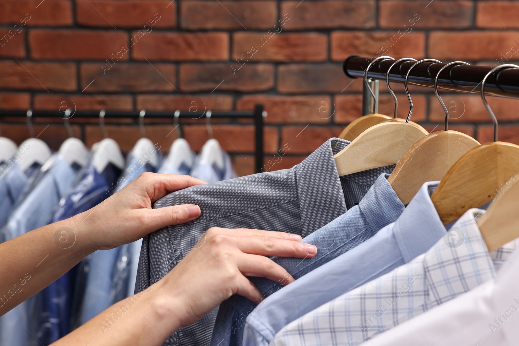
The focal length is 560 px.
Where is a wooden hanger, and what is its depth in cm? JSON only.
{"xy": [429, 155], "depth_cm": 74.2}
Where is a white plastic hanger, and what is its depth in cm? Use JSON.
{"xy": [106, 150], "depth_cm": 119.8}
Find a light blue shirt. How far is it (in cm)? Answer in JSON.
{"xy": [107, 260], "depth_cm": 104.2}
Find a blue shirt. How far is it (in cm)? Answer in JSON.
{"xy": [66, 283], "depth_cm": 103.3}
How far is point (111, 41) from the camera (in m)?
1.471
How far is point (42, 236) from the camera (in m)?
0.858
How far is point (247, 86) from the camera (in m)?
1.503
